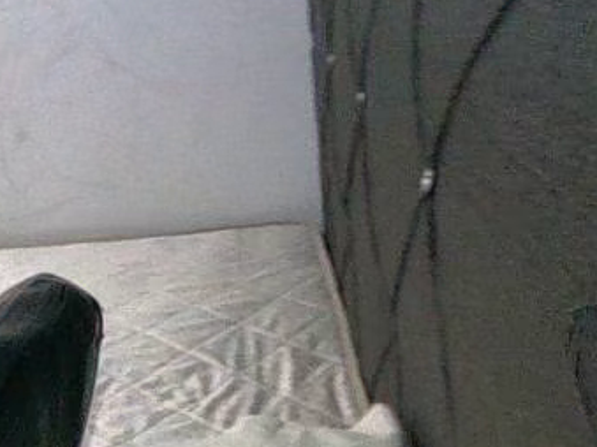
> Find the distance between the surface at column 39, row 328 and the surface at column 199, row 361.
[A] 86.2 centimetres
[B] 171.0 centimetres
A
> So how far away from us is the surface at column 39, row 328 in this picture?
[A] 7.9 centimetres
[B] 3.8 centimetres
A
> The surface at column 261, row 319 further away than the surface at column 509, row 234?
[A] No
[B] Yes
B
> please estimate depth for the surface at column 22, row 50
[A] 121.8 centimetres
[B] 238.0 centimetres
A
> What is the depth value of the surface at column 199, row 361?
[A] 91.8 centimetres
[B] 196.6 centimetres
A
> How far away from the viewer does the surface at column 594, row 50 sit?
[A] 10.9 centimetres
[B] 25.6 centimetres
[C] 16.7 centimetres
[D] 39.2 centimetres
B
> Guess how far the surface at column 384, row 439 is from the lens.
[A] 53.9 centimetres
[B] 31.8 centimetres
A
